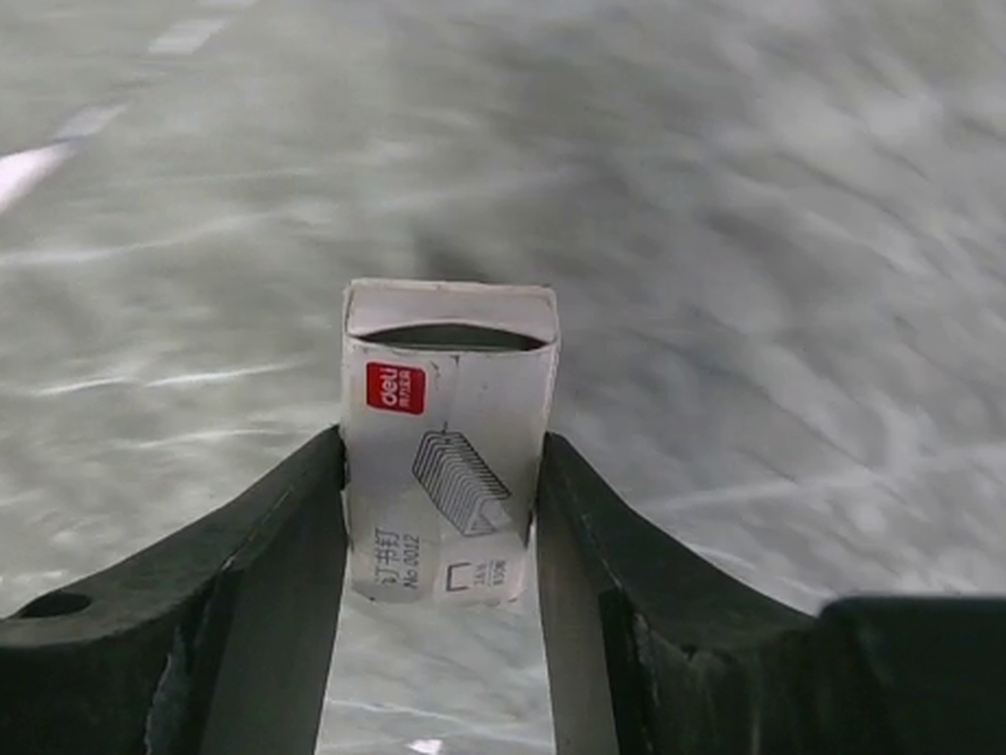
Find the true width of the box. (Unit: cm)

3.1 cm

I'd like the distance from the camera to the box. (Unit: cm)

12.6 cm

